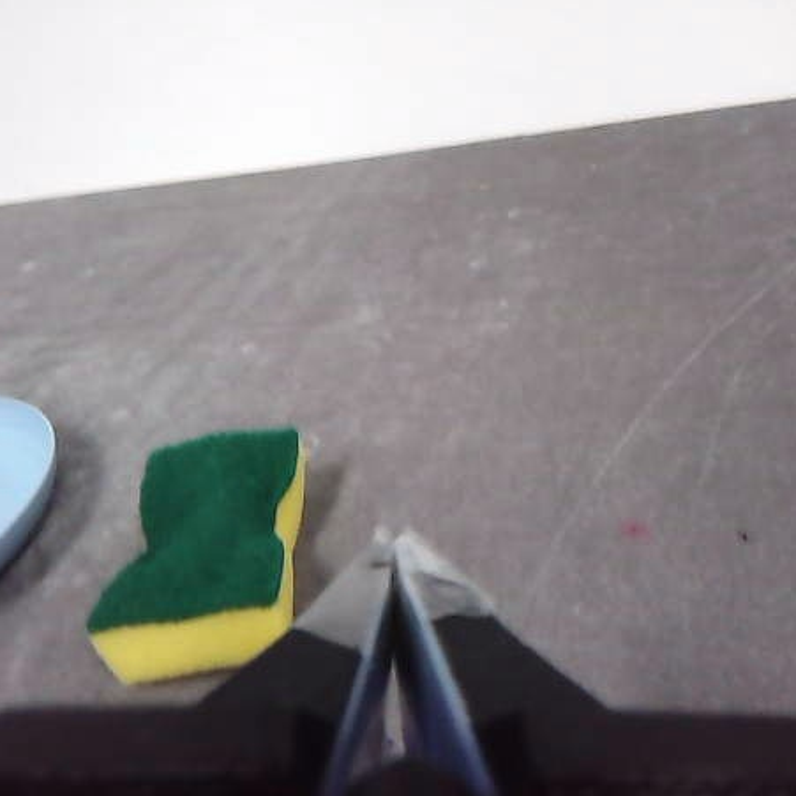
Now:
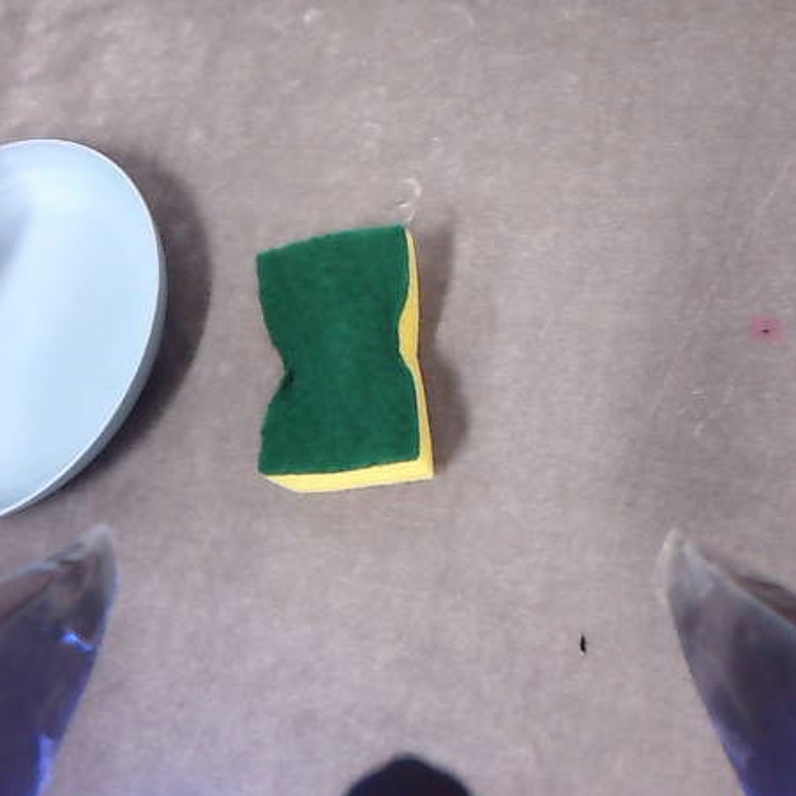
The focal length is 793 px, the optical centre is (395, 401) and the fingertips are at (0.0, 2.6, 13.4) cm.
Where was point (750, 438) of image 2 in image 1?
[630, 615]
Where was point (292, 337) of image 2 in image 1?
[164, 518]
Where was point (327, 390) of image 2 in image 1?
[188, 546]
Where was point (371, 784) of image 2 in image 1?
out of view
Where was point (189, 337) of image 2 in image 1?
[52, 556]
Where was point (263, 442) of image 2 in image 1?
[102, 599]
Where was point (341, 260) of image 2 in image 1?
[232, 448]
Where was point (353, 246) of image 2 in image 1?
[247, 442]
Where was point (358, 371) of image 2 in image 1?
[227, 528]
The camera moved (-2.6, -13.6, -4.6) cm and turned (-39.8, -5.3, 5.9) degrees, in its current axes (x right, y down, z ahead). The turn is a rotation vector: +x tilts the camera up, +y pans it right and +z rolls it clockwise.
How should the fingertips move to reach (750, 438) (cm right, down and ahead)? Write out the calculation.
Same point in image 1: (630, 615)
Lens distortion: small
With the camera's turn undone = (630, 615) rotated by (39.8, 5.3, -5.9) degrees = (728, 0)
Parallax in y = 0 - 438 = -438 px
Pixels from centre = 0 - 401 = -401 px
Depth = (focal length × move down - pixels from centre × move ahead) / parallax = (793 × (-13.6) - (-401) × (-4.6)) / (-438) = (-10784.8 - 1844.6) / (-438) = -12629.4 / (-438) = 28.8 cm
Right of the camera = (x - centre x) × depth / focal length = (750 - 395) × 28.8 / 793 = 12.9 cm
Down from the camera = (y - centre y) × depth / focal length = (438 - 401) × 28.8 / 793 = 1.3 cm
Offset = (right, down, depth) - fingertips = (12.9, 1.3, 28.8) - (0.0, 2.6, 13.4) = (12.9, -1.3, 15.4) cm
Is that point where the fingertips would close? no
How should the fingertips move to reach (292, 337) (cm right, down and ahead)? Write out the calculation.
Same point in image 1: (164, 518)
Lens distortion: small
With the camera's turn undone = (164, 518) rotated by (39.8, 5.3, -5.9) degrees = (200, -53)
Parallax in y = -53 - 337 = -390 px
Pixels from centre = -53 - 401 = -454 px
Depth = (focal length × move down - pixels from centre × move ahead) / parallax = (793 × (-13.6) - (-454) × (-4.6)) / (-390) = (-10784.8 - 2088.4) / (-390) = -12873.2 / (-390) = 33.0 cm
Right of the camera = (x - centre x) × depth / focal length = (292 - 395) × 33.0 / 793 = -4.3 cm
Down from the camera = (y - centre y) × depth / focal length = (337 - 401) × 33.0 / 793 = -2.7 cm
Offset = (right, down, depth) - fingertips = (-4.3, -2.7, 33.0) - (0.0, 2.6, 13.4) = (-4.3, -5.3, 19.6) cm
Is that point where the fingertips would close? no
